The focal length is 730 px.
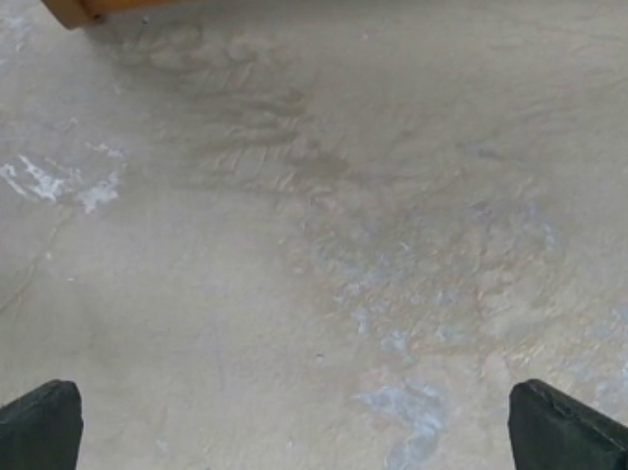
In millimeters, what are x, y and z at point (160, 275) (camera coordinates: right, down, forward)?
(-55, 15, 263)

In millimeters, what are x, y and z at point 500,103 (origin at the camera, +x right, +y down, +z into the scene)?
(67, -47, 269)

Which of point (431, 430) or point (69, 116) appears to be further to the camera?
point (69, 116)

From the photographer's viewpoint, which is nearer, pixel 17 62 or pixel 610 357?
pixel 610 357

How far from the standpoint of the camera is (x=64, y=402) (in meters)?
0.137

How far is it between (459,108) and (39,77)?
155 mm

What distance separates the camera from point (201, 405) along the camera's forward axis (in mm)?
255

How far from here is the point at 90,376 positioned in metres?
0.258

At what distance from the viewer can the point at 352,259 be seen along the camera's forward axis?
26.2 centimetres

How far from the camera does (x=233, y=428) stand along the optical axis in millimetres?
253

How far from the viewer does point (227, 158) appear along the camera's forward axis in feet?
0.883

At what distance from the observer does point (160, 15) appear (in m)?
0.279

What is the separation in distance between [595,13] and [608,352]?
121 millimetres

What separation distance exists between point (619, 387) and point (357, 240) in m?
0.105

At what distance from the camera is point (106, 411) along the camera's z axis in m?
0.255

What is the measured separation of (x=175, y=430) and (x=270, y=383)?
38 millimetres

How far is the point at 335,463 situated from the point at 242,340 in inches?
2.14

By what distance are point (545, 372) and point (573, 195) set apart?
6.3 cm

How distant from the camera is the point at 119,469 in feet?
0.826

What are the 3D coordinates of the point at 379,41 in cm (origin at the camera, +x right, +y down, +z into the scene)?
(2.4, -6.9, 27.5)

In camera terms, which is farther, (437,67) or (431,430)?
(437,67)
